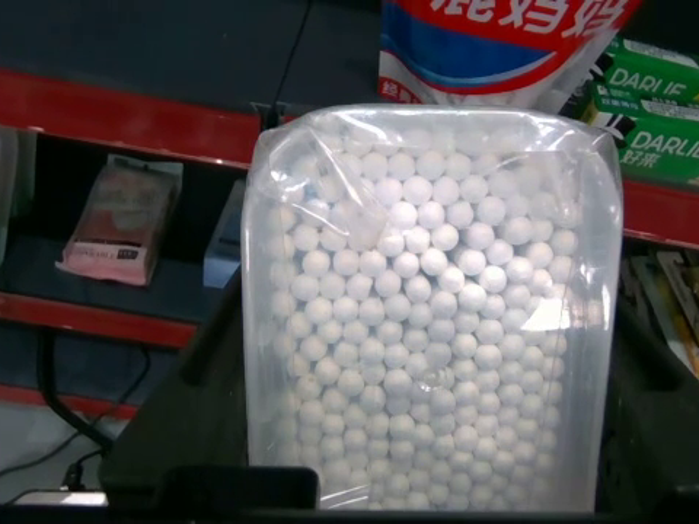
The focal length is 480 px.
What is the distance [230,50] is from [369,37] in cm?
10.4

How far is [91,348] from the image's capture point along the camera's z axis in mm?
1067

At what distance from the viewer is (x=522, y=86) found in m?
0.275

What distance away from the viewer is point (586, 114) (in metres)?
0.300

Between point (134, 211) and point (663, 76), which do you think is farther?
point (134, 211)

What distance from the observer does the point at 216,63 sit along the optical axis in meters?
0.332

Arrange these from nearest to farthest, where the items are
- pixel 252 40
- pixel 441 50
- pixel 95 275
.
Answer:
pixel 441 50, pixel 252 40, pixel 95 275

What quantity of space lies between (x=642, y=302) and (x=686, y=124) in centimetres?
54.6

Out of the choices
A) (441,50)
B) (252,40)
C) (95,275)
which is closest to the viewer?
(441,50)

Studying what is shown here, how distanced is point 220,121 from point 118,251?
47.7cm

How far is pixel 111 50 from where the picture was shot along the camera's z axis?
0.330 meters

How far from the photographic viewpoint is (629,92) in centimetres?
30.4

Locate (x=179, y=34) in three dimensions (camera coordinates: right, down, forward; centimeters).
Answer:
(-12.1, -16.2, 34.4)

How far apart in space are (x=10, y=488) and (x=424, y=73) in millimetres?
1205

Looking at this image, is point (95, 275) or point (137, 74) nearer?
point (137, 74)

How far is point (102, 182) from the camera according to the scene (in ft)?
2.496

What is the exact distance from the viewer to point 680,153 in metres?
0.303

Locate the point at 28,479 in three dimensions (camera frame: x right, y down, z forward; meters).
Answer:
(-0.678, 0.461, 1.032)

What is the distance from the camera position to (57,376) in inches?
40.98

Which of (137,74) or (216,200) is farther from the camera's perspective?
(216,200)

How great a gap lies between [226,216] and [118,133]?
43.3 centimetres

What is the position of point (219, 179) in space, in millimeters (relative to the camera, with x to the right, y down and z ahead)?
(-220, -137, 811)

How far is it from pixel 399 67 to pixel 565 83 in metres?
0.102
